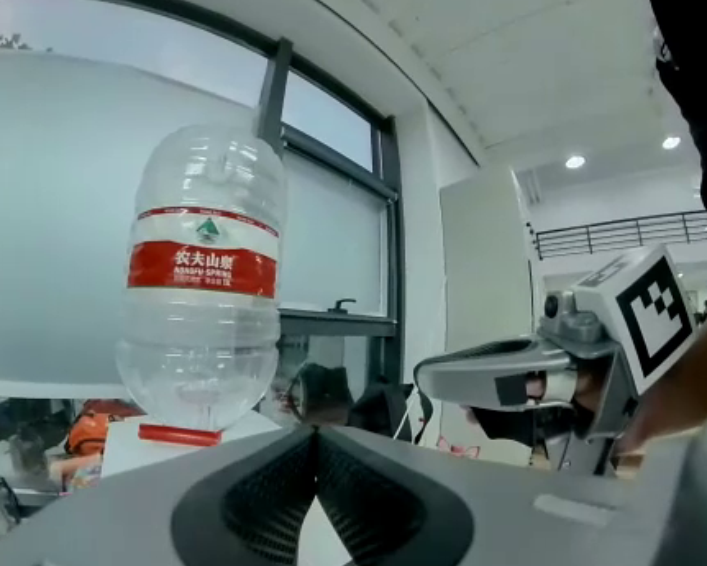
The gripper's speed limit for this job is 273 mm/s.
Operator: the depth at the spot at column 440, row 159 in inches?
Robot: In camera coordinates, the spot at column 440, row 159 has a depth of 58.9 inches.
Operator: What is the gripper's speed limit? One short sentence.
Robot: The gripper's speed limit is 273 mm/s.
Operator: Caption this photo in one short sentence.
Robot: A large clear bottle with a red and white label stands by a window in front of a gripper.
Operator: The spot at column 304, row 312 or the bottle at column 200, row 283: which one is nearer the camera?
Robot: Depth-wise, of the spot at column 304, row 312 and the bottle at column 200, row 283, the nearer is the bottle at column 200, row 283.
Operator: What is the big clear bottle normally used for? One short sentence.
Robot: It is used for storing drinking water.
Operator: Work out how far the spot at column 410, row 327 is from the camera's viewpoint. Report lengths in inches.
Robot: The distance from the camera to the spot at column 410, row 327 is 52.3 inches.
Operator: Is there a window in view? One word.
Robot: Yes
